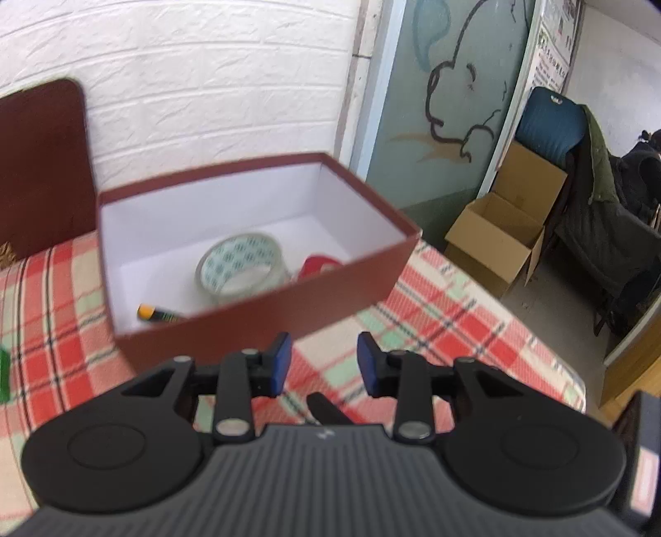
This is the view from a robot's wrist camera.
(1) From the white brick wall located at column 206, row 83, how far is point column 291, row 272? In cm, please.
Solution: ~32.3 centimeters
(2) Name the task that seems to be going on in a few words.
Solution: Sorting small items in a box
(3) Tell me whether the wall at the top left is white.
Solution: Yes, the wall at the top left is white.
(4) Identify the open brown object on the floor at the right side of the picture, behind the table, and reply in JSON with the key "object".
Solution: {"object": "cardboard box"}
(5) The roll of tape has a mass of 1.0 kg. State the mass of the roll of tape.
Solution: The roll of tape has a mass of 1.0 kg.
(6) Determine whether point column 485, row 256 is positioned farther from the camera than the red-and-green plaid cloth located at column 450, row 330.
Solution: yes
